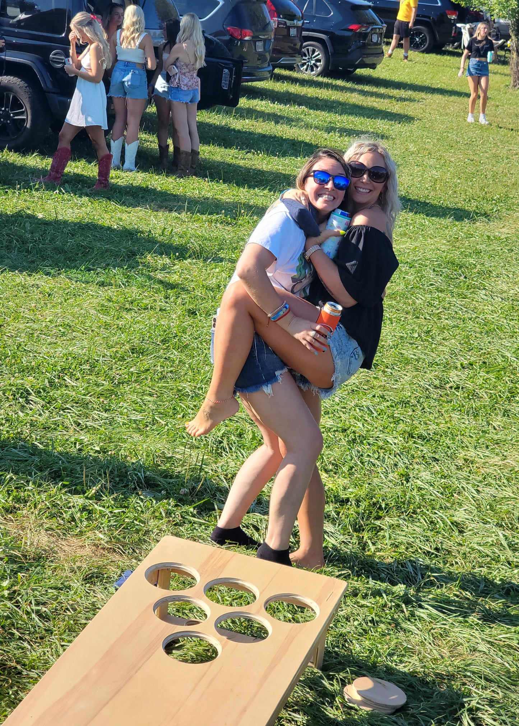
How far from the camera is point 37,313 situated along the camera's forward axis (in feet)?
16.3

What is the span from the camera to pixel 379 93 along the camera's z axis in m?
17.2

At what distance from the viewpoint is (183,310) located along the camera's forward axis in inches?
209

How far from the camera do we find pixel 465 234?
8.15 m

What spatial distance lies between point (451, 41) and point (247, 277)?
25.2 meters

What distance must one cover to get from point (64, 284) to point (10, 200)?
198 centimetres

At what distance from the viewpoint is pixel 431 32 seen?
79.4ft

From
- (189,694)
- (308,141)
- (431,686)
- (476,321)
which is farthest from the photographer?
(308,141)

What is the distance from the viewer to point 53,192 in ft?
23.9

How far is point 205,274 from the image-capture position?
19.6 ft

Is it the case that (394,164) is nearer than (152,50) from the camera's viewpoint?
Yes

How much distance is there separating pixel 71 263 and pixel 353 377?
248 cm

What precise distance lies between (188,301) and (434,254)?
2.96 metres

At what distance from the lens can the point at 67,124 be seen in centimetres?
742

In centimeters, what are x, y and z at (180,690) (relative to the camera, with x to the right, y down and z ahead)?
(-20, 85, 191)

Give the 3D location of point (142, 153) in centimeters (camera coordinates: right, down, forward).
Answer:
(-150, -269, 940)

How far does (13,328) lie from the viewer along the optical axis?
15.5 ft

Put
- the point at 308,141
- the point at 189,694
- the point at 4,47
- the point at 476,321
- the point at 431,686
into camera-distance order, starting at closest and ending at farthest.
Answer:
the point at 189,694 < the point at 431,686 < the point at 476,321 < the point at 4,47 < the point at 308,141

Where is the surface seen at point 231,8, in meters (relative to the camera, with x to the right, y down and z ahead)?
(-0.44, -5.57, 11.52)

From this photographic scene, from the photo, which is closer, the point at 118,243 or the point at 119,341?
the point at 119,341

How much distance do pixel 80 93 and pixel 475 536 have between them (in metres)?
5.90

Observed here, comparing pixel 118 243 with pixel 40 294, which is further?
pixel 118 243

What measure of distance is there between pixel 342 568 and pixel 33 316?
2.81 metres
